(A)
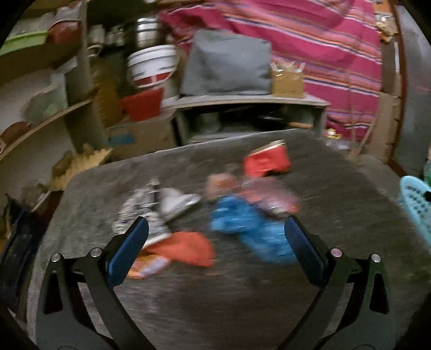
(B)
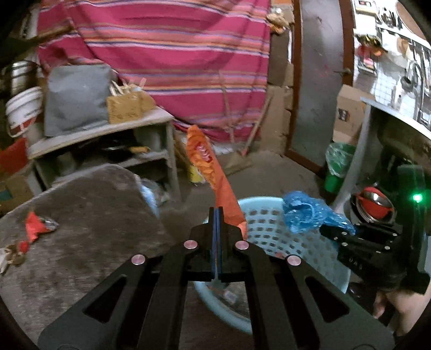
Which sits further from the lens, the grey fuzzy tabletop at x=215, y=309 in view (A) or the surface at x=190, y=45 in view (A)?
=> The surface at x=190, y=45 in view (A)
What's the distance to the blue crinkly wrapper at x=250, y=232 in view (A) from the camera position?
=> 178 millimeters
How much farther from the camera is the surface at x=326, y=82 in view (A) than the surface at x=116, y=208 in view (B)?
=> 641 millimeters
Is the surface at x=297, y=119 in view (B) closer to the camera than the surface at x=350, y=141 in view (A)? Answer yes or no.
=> No
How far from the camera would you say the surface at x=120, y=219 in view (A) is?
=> 210 millimeters
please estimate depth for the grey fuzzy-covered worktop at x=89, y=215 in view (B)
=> 251 millimeters
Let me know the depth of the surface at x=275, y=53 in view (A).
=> 838 millimeters
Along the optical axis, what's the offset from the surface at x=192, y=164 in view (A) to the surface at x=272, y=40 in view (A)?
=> 428 millimeters
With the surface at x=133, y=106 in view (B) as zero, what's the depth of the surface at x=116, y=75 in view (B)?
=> 114 millimeters
